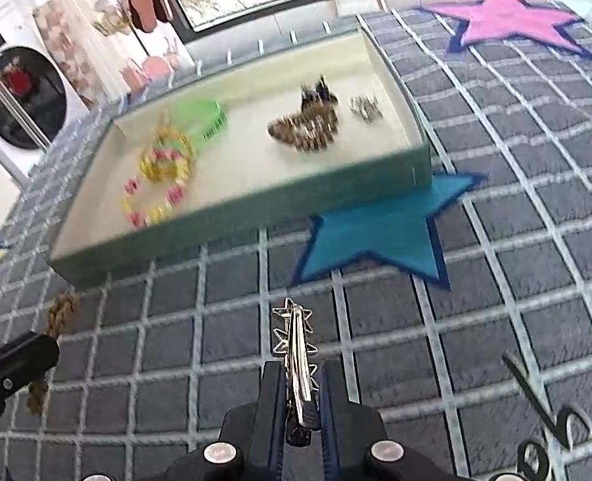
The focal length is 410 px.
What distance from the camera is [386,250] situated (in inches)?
8.93

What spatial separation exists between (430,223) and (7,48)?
1867 mm

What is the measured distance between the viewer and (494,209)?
0.721 ft

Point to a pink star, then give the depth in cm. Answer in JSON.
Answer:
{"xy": [514, 19], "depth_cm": 36.4}

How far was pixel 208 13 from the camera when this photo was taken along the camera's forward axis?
192.0 centimetres

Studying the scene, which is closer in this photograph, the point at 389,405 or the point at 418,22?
the point at 389,405

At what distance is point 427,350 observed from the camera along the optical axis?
18.2 centimetres

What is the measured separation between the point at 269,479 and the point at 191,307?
7.34 inches

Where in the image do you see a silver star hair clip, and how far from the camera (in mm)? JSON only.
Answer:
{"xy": [295, 351], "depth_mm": 128}

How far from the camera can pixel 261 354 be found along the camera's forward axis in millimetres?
210

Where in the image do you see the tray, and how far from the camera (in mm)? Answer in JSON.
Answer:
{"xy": [244, 213], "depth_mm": 252}

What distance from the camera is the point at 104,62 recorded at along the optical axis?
1.735m

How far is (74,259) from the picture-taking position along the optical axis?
0.275 metres

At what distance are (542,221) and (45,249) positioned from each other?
429mm

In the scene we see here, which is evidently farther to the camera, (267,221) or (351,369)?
(267,221)

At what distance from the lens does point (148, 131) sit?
0.413 meters

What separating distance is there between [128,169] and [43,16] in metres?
1.753

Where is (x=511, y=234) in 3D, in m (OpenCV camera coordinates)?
(0.121, -0.005, 0.205)

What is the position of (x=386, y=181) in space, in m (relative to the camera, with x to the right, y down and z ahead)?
(0.054, -0.036, 0.238)

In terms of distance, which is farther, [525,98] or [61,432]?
[525,98]
